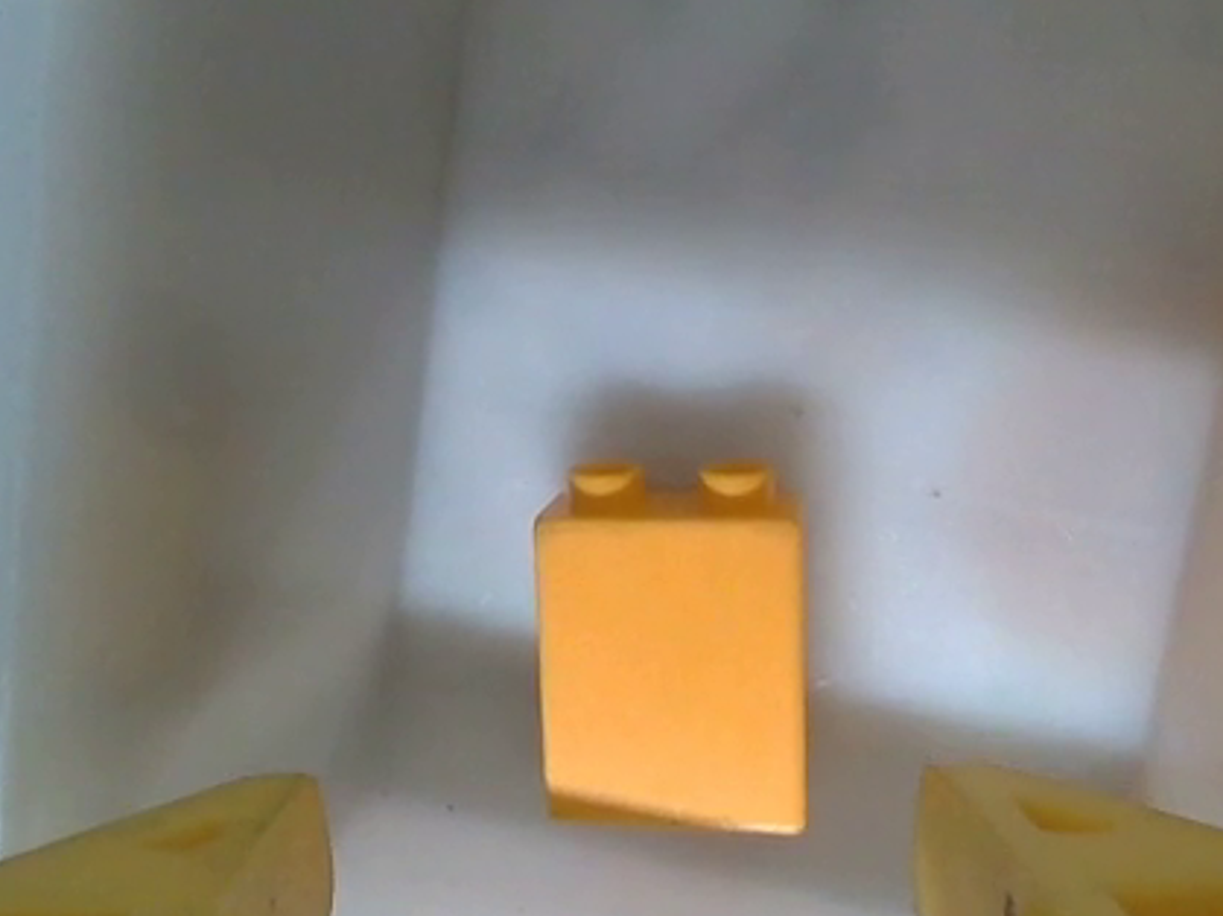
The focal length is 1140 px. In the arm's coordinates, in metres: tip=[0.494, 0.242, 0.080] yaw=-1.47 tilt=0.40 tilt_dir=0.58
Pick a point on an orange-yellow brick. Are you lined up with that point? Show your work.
Orange-yellow brick: pixel (672, 666)
Where the gripper would land: (684, 662)
Error right in the picture ~ -0.001 m
Error up in the picture ~ -0.001 m
Picture right, in the arm's axes = (cos(yaw), sin(yaw)) = (cos(-1.47), sin(-1.47)) = (0.101, -0.995)
Picture up, in the arm's axes = (-sin(yaw), cos(yaw)) = (0.995, 0.101)
Move = error right * picture right + error up * picture up = -0.001 * (0.101, -0.995) + (-0.001) * (0.995, 0.101) = (-0.001, 0.001) m
Goal = tip + move = (0.494, 0.242) + (-0.001, 0.001) = (0.493, 0.243) m
Length of the move = sqrt((-0.001)**2 + 0.001**2) = 0.001 m
Lined up (within 0.02 m)? 0.001 < 0.02, so yes
